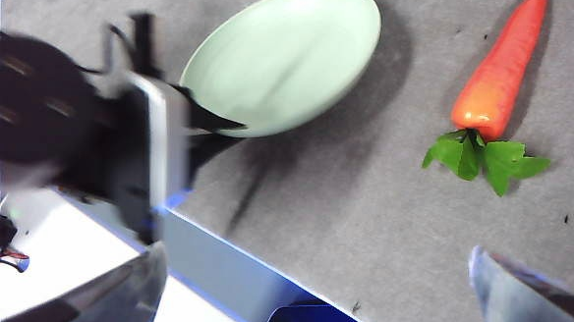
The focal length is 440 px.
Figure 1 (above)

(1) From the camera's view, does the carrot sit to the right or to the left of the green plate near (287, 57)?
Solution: Right.
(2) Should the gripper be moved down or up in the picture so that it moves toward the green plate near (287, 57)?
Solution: Up.
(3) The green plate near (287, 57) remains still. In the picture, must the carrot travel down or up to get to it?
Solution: Up.
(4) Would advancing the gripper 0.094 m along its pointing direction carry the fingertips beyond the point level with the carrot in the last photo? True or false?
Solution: False.
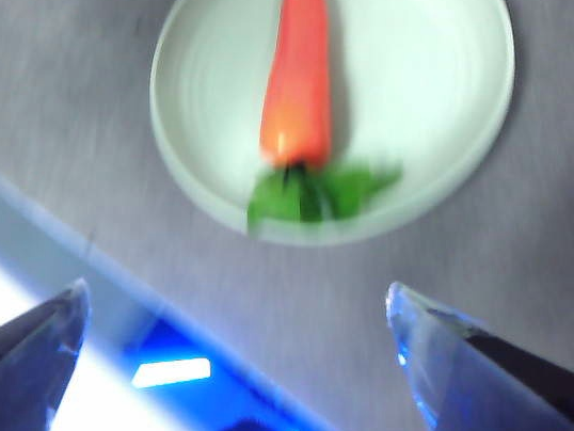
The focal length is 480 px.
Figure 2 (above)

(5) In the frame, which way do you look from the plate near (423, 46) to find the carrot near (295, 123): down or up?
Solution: Down.
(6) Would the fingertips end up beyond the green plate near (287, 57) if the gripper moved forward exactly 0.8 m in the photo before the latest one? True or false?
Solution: True.
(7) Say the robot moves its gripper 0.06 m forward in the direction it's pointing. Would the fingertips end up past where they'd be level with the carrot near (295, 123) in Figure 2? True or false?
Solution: False.
